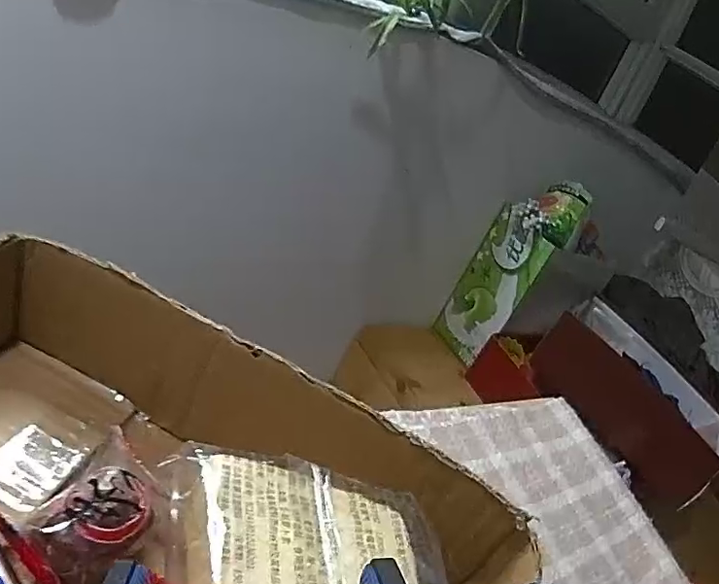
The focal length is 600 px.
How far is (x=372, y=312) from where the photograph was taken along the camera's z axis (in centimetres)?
88.5

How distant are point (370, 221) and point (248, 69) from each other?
272 mm

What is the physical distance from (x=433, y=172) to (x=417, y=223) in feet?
0.263

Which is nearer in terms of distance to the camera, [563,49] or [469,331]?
[469,331]

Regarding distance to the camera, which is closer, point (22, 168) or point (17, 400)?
point (17, 400)

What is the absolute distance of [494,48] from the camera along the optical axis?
689 mm

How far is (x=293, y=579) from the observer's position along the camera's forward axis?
6.06 inches

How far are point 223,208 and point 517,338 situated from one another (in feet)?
1.557

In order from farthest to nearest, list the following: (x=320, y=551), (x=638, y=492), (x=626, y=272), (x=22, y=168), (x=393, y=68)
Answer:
1. (x=626, y=272)
2. (x=638, y=492)
3. (x=393, y=68)
4. (x=22, y=168)
5. (x=320, y=551)

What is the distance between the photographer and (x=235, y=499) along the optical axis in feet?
0.564

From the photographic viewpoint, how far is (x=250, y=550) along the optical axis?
0.515 feet

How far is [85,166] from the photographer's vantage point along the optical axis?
1.771 ft

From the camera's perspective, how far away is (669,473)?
71.5 cm

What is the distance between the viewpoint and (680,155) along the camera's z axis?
1.884 metres

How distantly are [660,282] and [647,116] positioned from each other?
1.101 meters

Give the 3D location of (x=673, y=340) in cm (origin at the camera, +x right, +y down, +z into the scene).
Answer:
(57.3, 5.8, 97.9)

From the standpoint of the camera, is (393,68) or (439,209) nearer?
(393,68)

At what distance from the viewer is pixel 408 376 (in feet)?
2.772

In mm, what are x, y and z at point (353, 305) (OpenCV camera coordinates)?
(-9, 19, 855)

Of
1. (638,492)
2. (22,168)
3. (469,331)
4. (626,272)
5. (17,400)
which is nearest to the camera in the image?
(17,400)

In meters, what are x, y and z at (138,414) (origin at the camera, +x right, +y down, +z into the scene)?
(-0.099, 0.053, 0.250)

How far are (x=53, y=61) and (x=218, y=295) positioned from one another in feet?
1.156

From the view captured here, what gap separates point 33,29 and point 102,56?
7.1cm
